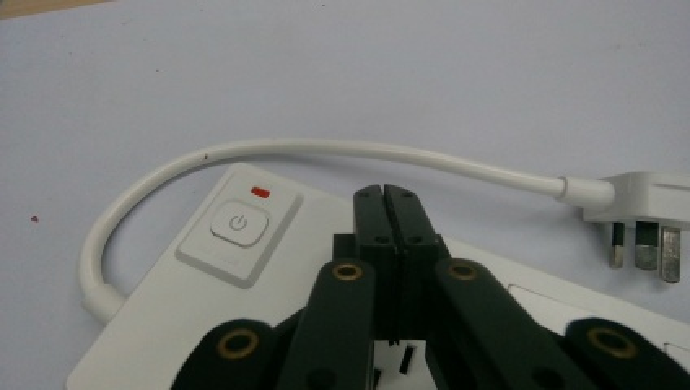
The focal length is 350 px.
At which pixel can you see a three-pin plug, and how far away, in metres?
[643, 213], 0.120 metres

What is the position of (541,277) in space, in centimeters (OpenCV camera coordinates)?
(6.3, 2.6, 11.3)

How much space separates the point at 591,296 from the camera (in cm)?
10.9

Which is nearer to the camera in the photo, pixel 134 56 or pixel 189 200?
pixel 189 200

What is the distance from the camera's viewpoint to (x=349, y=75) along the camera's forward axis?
20.3 centimetres

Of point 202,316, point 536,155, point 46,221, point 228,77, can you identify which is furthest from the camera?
point 228,77

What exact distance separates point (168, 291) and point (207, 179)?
66mm

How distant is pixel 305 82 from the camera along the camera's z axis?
200 millimetres

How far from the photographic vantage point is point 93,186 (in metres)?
0.159

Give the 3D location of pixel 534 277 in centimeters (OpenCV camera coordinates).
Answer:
(6.1, 2.6, 11.3)

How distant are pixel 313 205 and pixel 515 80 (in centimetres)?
15.1

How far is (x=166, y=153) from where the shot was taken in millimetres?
170

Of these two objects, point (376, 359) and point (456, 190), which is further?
point (456, 190)

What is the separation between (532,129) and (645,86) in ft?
0.270

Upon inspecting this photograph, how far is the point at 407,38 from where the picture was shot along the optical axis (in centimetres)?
22.4

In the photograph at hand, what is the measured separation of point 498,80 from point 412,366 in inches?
6.81

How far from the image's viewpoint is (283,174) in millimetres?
163

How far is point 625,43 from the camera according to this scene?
0.735 ft
